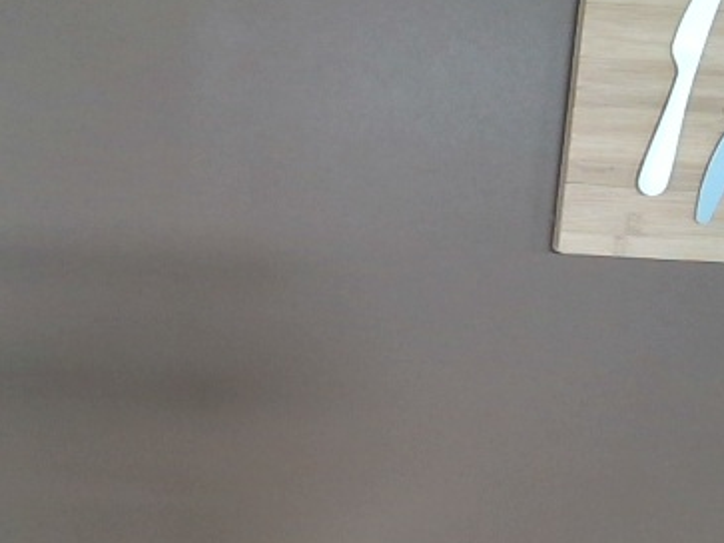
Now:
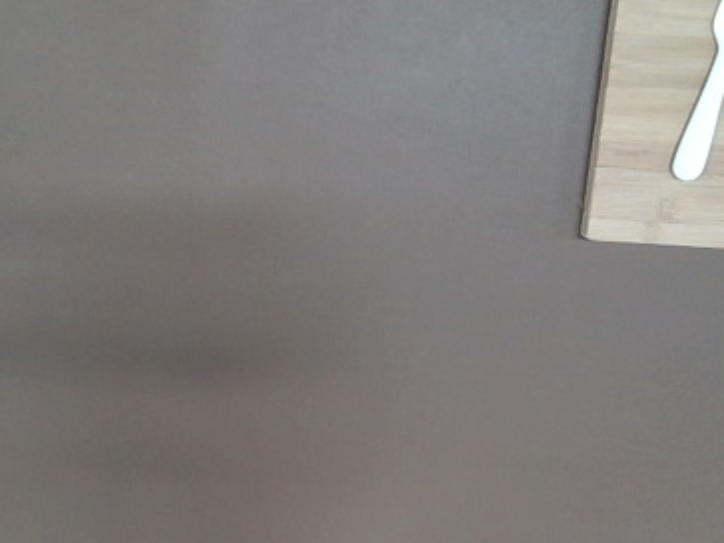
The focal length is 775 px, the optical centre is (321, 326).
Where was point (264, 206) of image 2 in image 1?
[248, 223]
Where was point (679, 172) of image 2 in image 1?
[644, 188]
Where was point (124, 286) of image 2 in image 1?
[112, 301]
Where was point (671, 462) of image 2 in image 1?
[645, 469]
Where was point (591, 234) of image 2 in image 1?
[562, 248]
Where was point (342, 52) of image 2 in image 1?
[321, 76]
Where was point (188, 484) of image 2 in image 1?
[175, 496]
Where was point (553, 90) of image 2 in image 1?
[523, 111]
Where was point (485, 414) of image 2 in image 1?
[464, 423]
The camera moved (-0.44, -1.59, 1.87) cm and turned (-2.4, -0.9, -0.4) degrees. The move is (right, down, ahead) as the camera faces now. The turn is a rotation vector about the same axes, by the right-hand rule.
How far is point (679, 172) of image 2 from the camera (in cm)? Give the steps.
In image 1: (644, 188)
Lens distortion: small
Corrected for the turn = (644, 188) rotated by (2.4, 0.9, 0.4) degrees = (662, 156)
Shift in x = 662 - 679 = -17 px
Pixels from centre = 662 - 321 = 341 px
Depth = (focal length × move right - pixels from centre × move ahead) / shift = (775 × (-0.44) - 341 × 1.87) / (-17) = (-341 - 637.67) / (-17) = -978.67 / (-17) = 57.6 cm
